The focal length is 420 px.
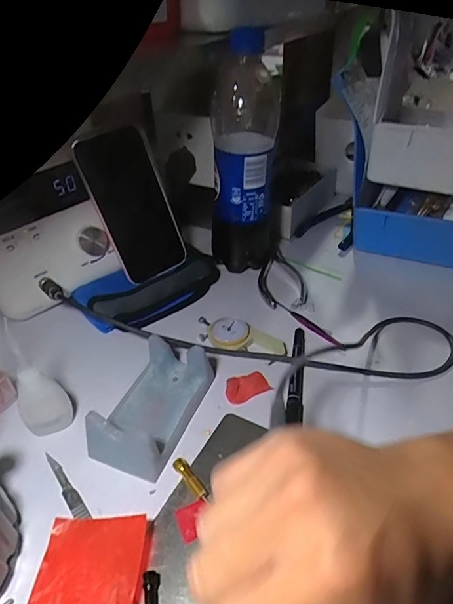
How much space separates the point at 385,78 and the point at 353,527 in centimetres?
44.6

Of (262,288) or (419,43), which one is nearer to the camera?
(262,288)

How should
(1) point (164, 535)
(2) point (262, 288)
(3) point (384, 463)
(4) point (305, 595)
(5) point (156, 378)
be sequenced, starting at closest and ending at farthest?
(4) point (305, 595) → (3) point (384, 463) → (1) point (164, 535) → (5) point (156, 378) → (2) point (262, 288)

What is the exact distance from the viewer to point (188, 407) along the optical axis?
0.340 m

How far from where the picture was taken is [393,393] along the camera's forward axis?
358mm

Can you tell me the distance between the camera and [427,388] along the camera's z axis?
361 mm

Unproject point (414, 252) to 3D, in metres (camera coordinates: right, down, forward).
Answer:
(0.230, -0.061, 0.510)

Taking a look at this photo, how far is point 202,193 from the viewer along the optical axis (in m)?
0.569

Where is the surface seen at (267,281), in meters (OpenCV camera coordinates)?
(0.049, -0.024, 0.493)

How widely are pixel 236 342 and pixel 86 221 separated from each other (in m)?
0.205

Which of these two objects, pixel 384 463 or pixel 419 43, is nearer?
pixel 384 463

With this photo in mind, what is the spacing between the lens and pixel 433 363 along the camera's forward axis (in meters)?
0.373

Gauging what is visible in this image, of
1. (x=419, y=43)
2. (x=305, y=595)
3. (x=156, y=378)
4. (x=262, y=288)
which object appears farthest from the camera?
(x=419, y=43)

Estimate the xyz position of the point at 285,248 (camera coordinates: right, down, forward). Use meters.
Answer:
(0.078, -0.071, 0.550)

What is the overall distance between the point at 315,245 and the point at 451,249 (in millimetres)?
161

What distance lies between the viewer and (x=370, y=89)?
529mm

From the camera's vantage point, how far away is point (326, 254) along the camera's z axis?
0.534m

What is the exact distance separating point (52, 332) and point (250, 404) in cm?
21.8

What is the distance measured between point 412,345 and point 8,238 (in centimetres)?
40.2

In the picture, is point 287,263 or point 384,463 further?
point 287,263

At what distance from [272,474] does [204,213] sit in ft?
1.529

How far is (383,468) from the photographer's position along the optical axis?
0.173 meters

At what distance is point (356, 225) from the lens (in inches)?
20.49
